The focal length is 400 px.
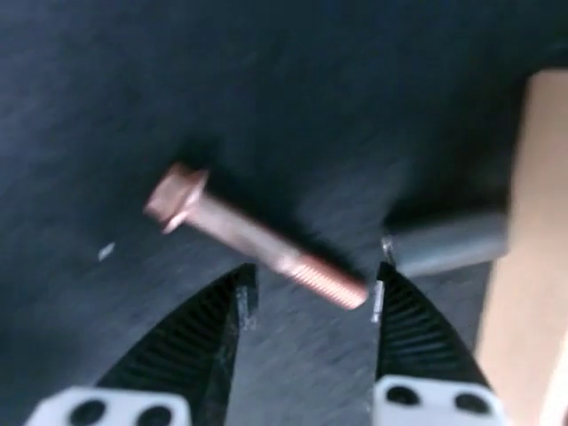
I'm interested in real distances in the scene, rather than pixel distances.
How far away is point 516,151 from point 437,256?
0.152 feet

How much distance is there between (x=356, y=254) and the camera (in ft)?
0.499

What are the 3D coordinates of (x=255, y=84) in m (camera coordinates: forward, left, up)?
(0.122, 0.007, 0.037)

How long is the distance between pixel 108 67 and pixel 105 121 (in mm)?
16

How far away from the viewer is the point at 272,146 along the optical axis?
0.131 meters

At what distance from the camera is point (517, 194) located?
141 millimetres

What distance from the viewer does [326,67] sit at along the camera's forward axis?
0.123 m

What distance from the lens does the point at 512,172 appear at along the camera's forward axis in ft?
0.478

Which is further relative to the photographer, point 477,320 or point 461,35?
point 477,320

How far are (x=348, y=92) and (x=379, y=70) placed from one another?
0.038 ft

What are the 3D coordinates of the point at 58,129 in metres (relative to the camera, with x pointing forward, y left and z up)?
(0.122, 0.067, 0.023)

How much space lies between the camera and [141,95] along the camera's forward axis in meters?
0.121

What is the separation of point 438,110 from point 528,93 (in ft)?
0.100

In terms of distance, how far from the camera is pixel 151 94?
12.1cm

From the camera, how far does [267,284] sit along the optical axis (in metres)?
0.153
